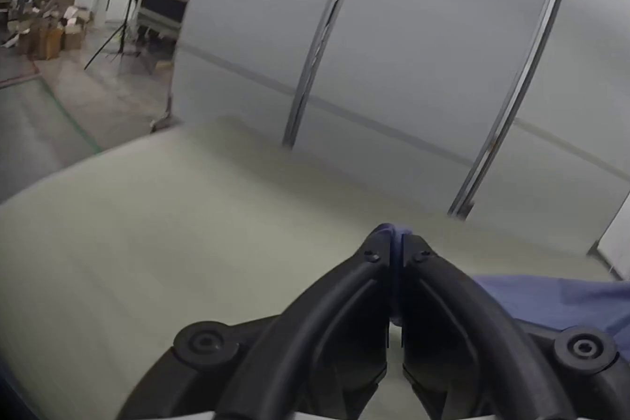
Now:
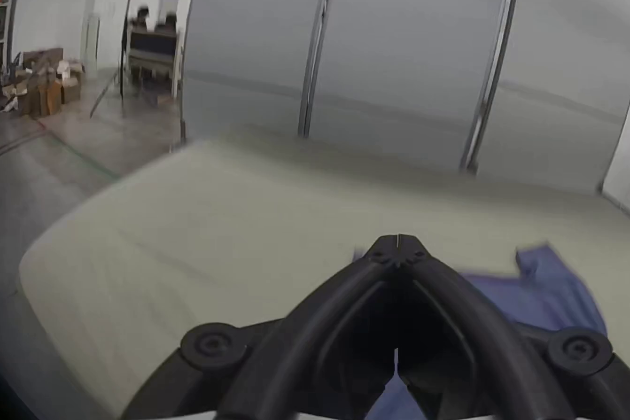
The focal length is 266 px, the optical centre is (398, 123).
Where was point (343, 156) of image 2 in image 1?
[321, 178]
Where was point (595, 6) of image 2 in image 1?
out of view
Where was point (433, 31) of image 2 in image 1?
[452, 49]
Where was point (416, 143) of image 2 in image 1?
[410, 167]
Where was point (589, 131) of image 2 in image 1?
[598, 186]
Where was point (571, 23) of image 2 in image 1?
[604, 68]
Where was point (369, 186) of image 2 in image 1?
[340, 226]
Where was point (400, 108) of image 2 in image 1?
[399, 127]
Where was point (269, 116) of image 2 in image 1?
[258, 108]
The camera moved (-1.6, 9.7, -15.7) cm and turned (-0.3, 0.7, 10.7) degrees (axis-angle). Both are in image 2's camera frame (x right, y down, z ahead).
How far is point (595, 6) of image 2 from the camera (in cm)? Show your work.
Same point in image 1: out of view, so can't triangulate
Depth by eye ≈ 129.2 cm
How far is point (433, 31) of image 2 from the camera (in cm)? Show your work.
Same point in image 1: (452, 49)
Lens distortion: small
Corrected for the turn = (452, 49) rotated by (0.3, -0.7, -10.7) degrees = (434, 39)
Parallax in y = 39 − 31 = 8 px, too small to triangulate
Depth by eye ≈ 138.1 cm
